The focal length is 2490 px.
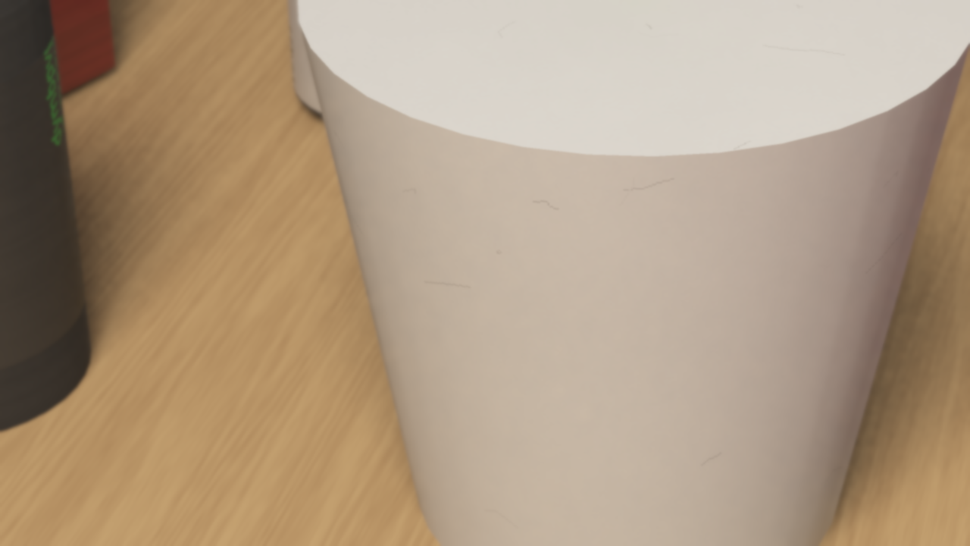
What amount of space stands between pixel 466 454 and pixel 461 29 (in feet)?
0.253

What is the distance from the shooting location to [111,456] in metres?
0.505

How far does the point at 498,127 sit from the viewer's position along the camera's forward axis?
1.302 ft

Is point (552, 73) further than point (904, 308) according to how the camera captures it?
No

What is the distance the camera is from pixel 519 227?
0.403 m

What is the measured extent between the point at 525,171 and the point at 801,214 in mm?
46

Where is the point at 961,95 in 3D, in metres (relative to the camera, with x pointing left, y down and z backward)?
(-0.121, -0.045, -0.632)

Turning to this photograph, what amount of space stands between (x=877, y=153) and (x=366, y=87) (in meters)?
0.084

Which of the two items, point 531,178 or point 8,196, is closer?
point 531,178

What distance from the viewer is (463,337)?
16.82 inches

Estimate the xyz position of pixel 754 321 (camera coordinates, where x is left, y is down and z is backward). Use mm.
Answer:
(-45, 8, -415)

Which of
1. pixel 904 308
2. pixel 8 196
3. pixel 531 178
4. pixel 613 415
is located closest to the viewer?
pixel 531 178

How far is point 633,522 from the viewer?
1.453 ft

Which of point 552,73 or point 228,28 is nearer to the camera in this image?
point 552,73

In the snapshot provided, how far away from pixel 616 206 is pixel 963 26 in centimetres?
7.5

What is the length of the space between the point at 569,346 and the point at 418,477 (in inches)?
2.68

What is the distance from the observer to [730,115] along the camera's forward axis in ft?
1.309

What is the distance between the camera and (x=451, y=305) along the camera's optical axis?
42.4 centimetres

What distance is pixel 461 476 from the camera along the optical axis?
454mm

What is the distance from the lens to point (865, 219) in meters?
0.414

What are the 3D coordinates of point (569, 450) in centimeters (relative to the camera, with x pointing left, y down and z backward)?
(-1.5, 3.1, -43.3)

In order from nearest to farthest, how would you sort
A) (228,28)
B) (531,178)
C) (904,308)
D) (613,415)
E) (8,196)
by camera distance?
(531,178), (613,415), (8,196), (904,308), (228,28)
